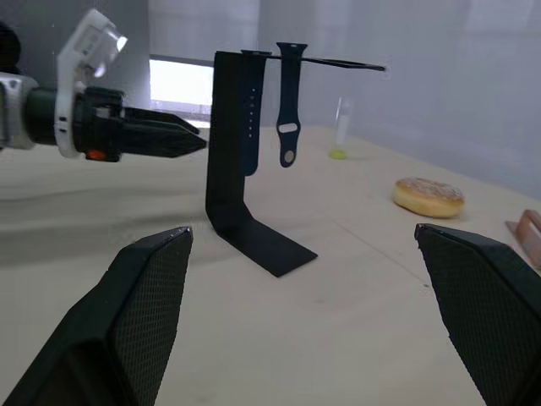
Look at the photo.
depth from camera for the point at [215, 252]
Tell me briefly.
The estimated depth of the point at [215, 252] from the camera is 0.308 m.
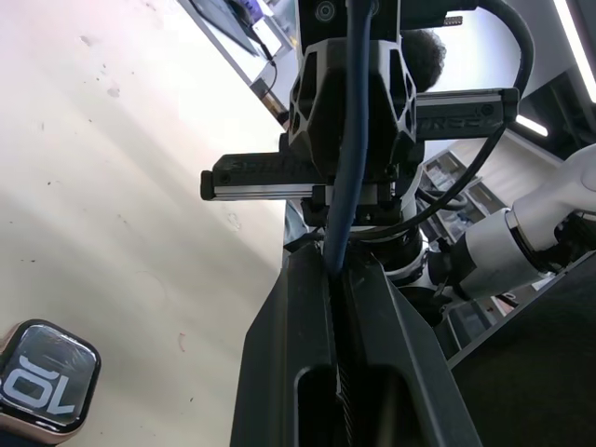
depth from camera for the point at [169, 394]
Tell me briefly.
The estimated depth of the point at [169, 394] from the camera is 0.168 m.
